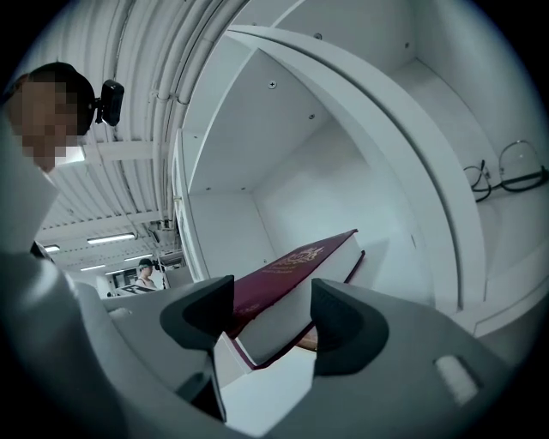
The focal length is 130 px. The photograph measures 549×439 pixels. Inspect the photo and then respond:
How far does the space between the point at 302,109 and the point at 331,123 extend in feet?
0.314

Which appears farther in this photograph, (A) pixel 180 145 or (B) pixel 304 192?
(A) pixel 180 145

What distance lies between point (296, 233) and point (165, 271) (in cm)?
264.3

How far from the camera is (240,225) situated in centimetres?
42.6

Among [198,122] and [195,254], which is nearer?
[195,254]

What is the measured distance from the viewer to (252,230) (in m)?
0.450

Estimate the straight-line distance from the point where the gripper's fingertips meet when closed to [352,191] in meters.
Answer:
0.264

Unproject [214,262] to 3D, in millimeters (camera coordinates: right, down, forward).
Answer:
(-162, 123, 325)

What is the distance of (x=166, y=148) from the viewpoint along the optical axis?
1.087 metres

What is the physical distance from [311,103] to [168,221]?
3233 mm

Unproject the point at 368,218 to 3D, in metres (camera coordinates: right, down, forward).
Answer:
(0.204, 0.001, 0.246)

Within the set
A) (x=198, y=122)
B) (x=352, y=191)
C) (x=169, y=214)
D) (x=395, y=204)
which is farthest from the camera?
(x=169, y=214)

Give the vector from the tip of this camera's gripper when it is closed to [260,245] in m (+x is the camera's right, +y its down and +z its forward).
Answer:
(-0.042, 0.044, 0.337)

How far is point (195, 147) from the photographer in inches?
16.57

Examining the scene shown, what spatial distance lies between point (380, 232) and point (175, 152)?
28.39 inches

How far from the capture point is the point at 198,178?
30.3 centimetres

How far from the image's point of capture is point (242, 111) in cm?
18.3

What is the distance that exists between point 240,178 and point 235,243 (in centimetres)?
20.3

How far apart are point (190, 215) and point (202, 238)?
0.076 m

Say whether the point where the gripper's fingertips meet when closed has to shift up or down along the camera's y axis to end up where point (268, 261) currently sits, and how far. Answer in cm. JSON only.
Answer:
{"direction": "down", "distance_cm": 10.1}

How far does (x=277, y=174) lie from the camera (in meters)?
0.405

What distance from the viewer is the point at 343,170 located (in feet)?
0.878

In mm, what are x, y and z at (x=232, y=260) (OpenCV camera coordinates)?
(-124, 125, 360)

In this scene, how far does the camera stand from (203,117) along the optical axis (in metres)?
0.391

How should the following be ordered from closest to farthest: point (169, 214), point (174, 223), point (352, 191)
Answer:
point (352, 191) < point (169, 214) < point (174, 223)

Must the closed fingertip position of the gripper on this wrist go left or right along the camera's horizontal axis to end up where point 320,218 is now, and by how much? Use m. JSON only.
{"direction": "right", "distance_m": 0.127}
